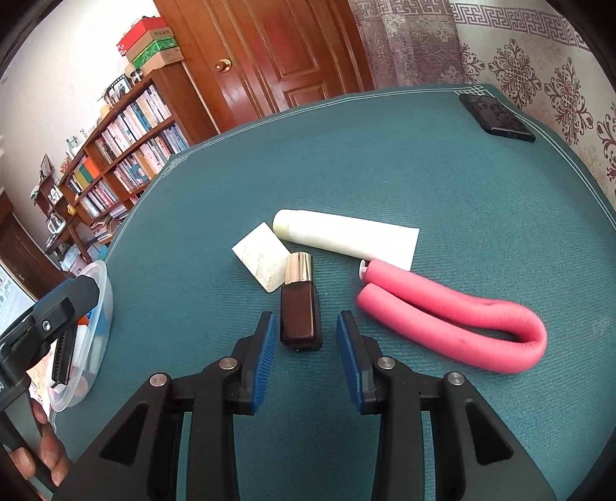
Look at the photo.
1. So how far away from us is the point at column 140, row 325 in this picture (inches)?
7.3
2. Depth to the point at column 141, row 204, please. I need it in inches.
15.5
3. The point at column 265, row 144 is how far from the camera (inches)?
12.8
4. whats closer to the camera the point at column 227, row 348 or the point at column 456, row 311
point at column 456, row 311
